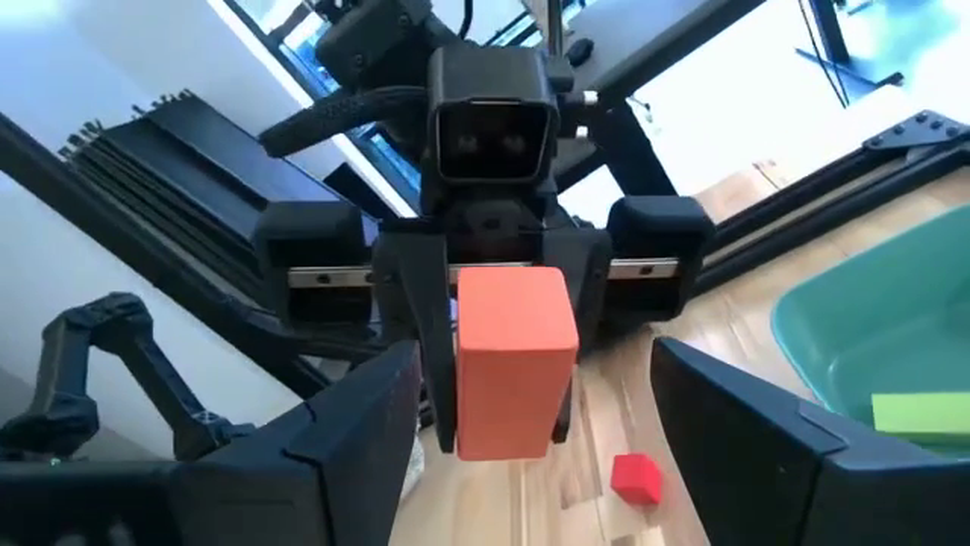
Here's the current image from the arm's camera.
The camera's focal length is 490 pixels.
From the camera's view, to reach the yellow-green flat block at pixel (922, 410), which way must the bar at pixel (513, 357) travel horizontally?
right
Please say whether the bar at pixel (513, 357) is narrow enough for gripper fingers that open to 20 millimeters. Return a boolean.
False
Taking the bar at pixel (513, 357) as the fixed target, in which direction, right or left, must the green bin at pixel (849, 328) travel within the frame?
left
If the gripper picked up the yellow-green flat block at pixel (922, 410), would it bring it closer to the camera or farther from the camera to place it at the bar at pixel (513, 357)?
closer
